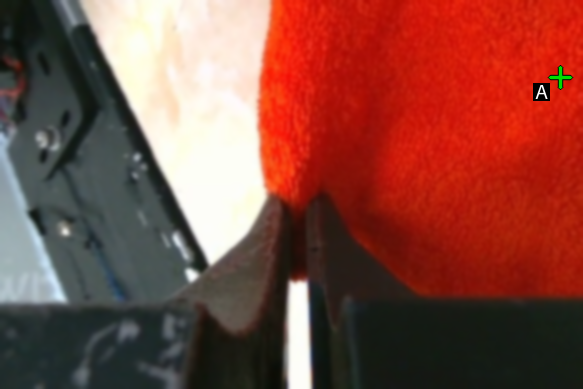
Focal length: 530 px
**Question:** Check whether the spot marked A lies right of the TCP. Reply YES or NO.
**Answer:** YES

